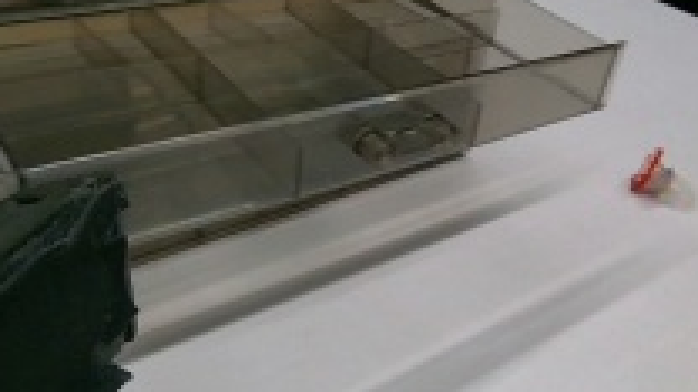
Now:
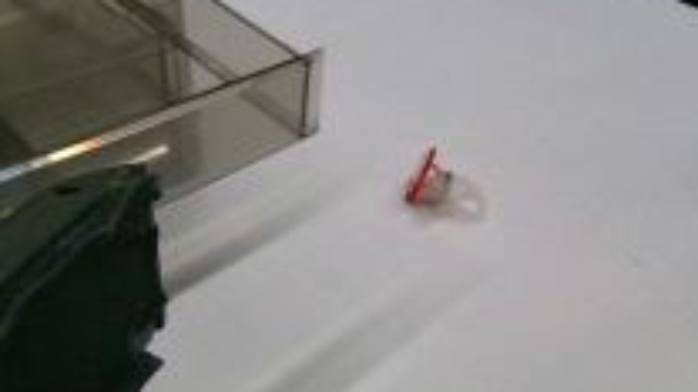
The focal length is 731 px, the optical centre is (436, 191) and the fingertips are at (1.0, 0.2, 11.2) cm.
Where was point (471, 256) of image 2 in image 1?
[688, 234]
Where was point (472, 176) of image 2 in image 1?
[688, 176]
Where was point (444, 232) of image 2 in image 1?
[664, 215]
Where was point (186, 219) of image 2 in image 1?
[449, 186]
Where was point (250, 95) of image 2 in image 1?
[549, 74]
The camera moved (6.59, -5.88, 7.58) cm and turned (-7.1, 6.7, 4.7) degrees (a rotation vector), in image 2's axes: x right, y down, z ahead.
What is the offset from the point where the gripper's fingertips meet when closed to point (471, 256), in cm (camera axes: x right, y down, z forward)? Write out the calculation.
Same point in image 1: (688, 234)
Lens distortion: small
With the camera's turn undone = (688, 234) rotated by (7.1, -6.7, -4.7) degrees = (595, 127)
Parallax in y = 127 - 256 = -129 px
Pixels from centre = 127 - 191 = -64 px
Depth = (focal length * move down - pixels from centre * move ahead) / parallax = (731 * (-5.88) - (-64) * 7.58) / (-129) = (-4298.28 - (-485.12)) / (-129) = -3813.16 / (-129) = 29.6 cm
Right of the camera = (x - centre x) * depth / focal length = (471 - 436) * 29.6 / 731 = 1.4 cm
Down from the camera = (y - centre y) * depth / focal length = (256 - 191) * 29.6 / 731 = 2.6 cm
Offset = (right, down, depth) - fingertips = (1.4, 2.6, 29.6) - (1.0, 0.2, 11.2) = (0.4, 2.4, 18.4) cm
Would the fingertips close on that exact spot? no
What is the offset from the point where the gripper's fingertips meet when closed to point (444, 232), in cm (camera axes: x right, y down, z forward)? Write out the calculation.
Same point in image 1: (664, 215)
Lens distortion: small
With the camera's turn undone = (664, 215) rotated by (7.1, -6.7, -4.7) degrees = (571, 110)
Parallax in x = 571 - 444 = 127 px
Pixels from centre = 571 - 436 = 135 px
Depth = (focal length * move right - pixels from centre * move ahead) / parallax = (731 * 6.59 - 135 * 7.58) / 127 = (4817.29 - 1023.3) / 127 = 3793.99 / 127 = 29.9 cm
Right of the camera = (x - centre x) * depth / focal length = (444 - 436) * 29.9 / 731 = 0.3 cm
Down from the camera = (y - centre y) * depth / focal length = (232 - 191) * 29.9 / 731 = 1.7 cm
Offset = (right, down, depth) - fingertips = (0.3, 1.7, 29.9) - (1.0, 0.2, 11.2) = (-0.7, 1.5, 18.7) cm
Would the fingertips close on that exact spot? no
